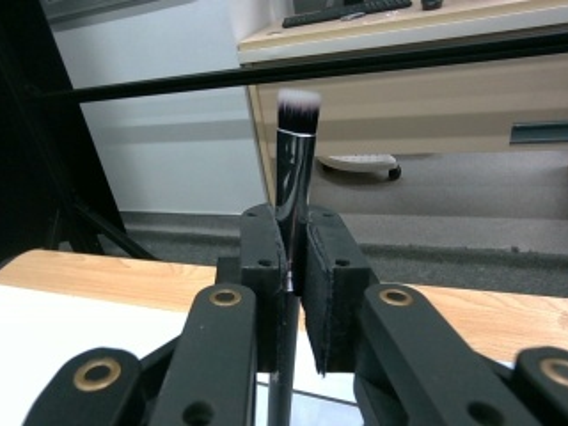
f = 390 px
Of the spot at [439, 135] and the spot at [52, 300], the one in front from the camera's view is the spot at [52, 300].
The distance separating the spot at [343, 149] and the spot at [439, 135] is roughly 0.3 m.
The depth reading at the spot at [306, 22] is 1.4 m.
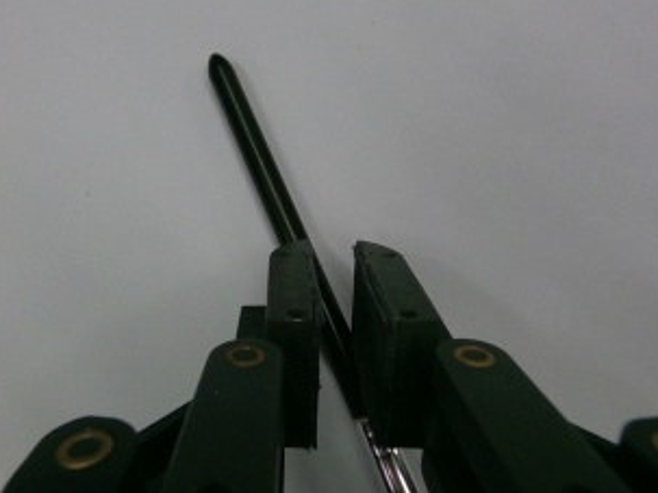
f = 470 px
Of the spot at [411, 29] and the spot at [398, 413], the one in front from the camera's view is the spot at [398, 413].
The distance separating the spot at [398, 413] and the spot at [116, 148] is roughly 0.1 m.
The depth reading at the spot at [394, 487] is 0.1 m.
